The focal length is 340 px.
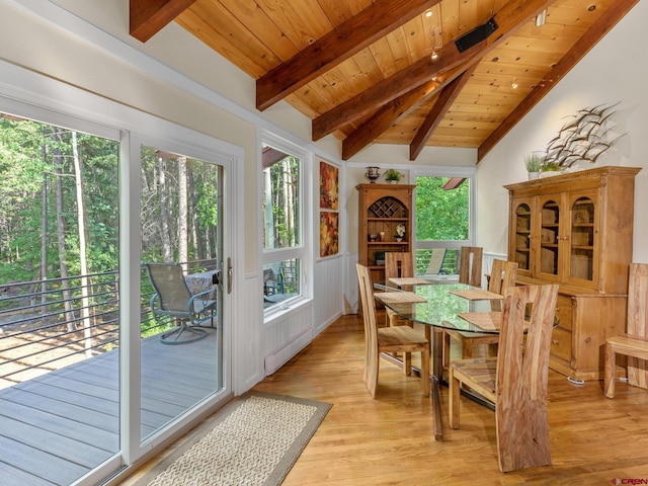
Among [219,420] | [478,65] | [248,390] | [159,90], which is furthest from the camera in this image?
[478,65]

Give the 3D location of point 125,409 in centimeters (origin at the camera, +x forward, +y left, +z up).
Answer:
(184, 107, -90)

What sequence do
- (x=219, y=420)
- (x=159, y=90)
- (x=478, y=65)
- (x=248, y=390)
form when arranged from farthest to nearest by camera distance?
(x=478, y=65), (x=248, y=390), (x=219, y=420), (x=159, y=90)

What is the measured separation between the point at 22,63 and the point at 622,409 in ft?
13.3

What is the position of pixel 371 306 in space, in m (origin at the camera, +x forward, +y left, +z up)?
(2.60, -0.36, -0.48)

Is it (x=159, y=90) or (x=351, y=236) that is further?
(x=351, y=236)

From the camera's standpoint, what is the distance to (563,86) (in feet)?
12.6

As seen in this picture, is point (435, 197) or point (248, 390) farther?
point (435, 197)

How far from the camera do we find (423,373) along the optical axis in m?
2.71

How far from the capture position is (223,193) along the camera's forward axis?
256 cm

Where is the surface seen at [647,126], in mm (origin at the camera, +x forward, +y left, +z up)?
(2994, -2840, 1027)

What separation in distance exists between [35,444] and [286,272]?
2370 millimetres

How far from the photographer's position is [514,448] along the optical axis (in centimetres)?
187

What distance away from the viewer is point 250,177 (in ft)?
9.23

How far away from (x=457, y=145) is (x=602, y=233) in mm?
2746

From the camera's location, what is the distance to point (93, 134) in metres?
1.66

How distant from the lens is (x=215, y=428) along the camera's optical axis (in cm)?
225

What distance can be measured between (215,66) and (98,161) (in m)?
1.10

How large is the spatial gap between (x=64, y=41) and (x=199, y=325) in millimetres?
1785

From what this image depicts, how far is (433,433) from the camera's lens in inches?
86.5

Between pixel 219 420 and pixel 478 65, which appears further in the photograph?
pixel 478 65

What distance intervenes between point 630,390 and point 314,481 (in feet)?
9.05

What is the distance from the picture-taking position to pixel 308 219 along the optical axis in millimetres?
4113
